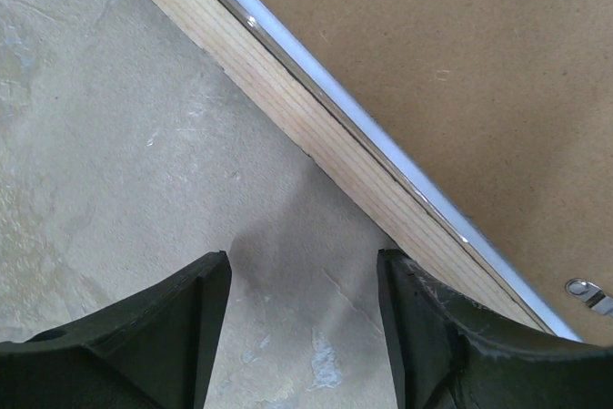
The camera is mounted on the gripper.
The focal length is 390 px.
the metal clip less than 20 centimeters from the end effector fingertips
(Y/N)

Y

